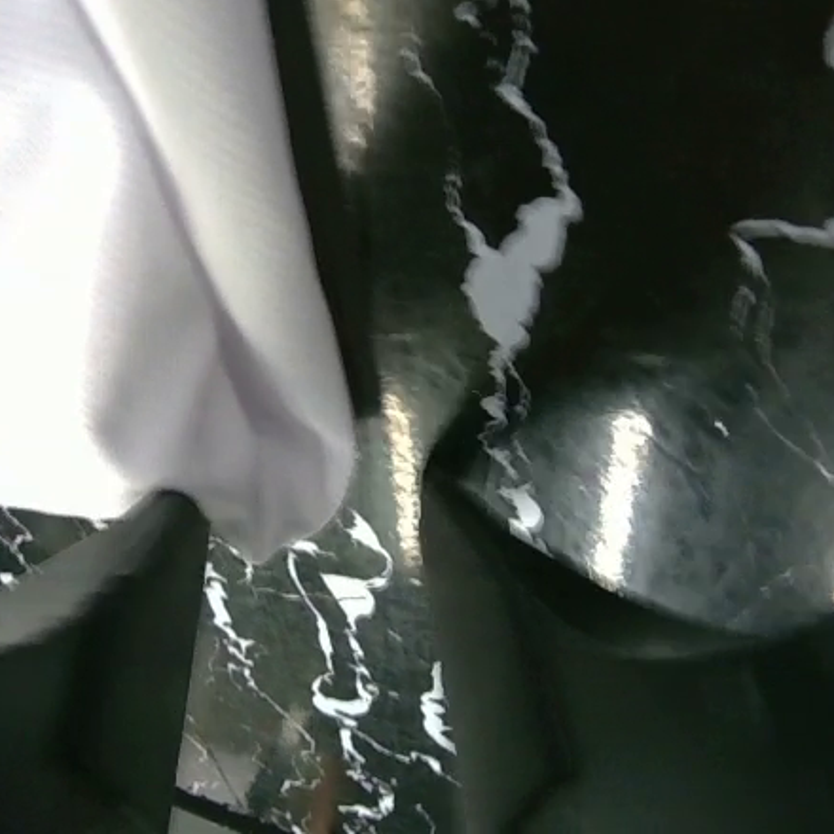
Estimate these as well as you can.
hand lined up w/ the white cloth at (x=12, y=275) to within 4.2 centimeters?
no
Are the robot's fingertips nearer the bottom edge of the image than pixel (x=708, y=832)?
No.
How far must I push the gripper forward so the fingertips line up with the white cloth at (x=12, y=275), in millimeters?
Estimated 23 millimeters.
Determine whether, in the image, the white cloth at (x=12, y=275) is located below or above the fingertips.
The white cloth at (x=12, y=275) appears above the fingertips in the image.
